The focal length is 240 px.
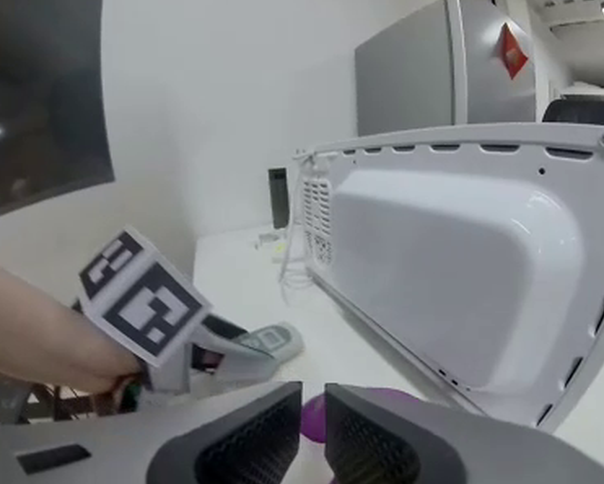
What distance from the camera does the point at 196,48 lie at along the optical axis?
0.734 metres

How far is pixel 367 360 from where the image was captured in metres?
0.283

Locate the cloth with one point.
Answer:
(313, 418)

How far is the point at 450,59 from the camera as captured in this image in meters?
0.542

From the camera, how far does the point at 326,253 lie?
0.401 metres

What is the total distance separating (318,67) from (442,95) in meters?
0.549

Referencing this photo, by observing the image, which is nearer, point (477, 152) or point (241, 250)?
point (477, 152)

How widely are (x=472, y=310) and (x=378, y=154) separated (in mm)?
173

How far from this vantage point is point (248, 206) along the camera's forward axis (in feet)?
3.166

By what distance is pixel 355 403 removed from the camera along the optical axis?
0.263 ft

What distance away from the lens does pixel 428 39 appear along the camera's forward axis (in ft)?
1.922

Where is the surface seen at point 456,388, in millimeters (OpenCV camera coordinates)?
(144, 137, 184)

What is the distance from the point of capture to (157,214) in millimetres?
839

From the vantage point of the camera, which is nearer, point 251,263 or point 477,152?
point 477,152

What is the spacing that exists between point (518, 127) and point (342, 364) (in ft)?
0.967

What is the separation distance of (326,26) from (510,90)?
30.36 inches

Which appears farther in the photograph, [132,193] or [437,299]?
[132,193]

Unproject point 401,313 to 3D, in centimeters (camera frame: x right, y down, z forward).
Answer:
(10.1, 7.3, 23.2)
